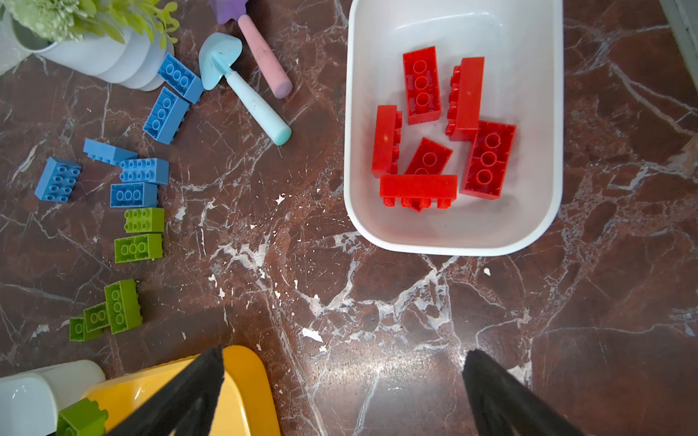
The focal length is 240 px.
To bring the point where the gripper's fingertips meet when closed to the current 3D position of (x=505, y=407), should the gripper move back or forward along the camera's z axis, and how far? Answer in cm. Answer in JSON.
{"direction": "back", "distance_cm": 2.4}

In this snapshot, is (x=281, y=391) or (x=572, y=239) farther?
(x=281, y=391)

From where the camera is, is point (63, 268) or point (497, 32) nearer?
point (497, 32)

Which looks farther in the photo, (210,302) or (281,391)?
(210,302)

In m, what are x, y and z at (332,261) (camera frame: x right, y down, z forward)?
(-0.008, 0.046, 0.288)

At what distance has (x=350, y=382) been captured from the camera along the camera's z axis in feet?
0.91

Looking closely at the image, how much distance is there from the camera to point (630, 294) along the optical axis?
8.48 inches

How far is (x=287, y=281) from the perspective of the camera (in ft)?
0.99

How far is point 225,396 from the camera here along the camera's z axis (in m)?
0.31

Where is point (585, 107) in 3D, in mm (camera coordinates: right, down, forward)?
(230, -99, 230)

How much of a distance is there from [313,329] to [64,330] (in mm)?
439

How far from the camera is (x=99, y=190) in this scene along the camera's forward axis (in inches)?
15.58

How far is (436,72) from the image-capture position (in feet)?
0.79

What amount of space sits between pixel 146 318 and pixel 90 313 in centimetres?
8.7

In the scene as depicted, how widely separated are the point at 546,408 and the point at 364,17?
0.942ft

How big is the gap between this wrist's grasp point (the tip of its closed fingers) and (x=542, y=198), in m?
0.19

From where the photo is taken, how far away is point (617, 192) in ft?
0.73

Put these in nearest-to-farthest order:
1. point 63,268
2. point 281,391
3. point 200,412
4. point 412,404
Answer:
point 200,412 → point 412,404 → point 281,391 → point 63,268

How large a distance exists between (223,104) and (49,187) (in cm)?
31.5

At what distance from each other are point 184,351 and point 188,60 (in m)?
0.39

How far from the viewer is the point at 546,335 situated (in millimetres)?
230

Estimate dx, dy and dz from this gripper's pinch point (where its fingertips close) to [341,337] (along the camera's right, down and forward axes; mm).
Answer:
(4, 75, 187)

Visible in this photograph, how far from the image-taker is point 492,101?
0.812 ft

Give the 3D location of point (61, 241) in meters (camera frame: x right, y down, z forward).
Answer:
(-0.470, 0.035, 0.415)

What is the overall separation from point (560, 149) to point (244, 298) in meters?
0.34

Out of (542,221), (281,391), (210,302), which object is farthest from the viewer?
(210,302)

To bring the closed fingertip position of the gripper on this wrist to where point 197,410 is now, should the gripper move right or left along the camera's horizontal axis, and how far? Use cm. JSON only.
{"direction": "left", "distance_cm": 4.5}
